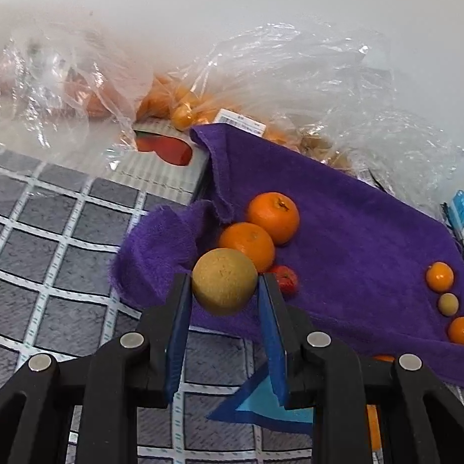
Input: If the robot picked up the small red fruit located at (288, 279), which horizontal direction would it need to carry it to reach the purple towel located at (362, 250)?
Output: right
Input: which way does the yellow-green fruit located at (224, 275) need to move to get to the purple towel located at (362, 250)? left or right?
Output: right
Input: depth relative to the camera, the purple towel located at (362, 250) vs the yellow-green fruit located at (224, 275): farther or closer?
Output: farther
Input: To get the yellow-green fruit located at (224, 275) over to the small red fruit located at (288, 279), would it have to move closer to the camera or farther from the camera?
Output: farther
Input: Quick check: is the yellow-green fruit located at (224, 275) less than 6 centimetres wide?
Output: yes
